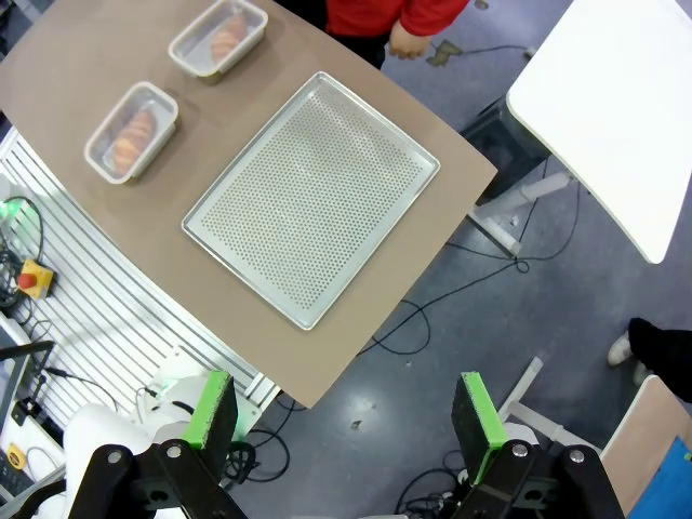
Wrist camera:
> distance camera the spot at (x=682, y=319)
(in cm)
179.6 centimeters
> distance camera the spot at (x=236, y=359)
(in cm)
81.1 centimeters
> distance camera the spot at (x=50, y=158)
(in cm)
65.5 centimeters
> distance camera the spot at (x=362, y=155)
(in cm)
71.8 centimeters
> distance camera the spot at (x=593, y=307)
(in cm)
171.4 centimeters
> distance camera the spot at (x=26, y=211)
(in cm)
76.6 centimeters
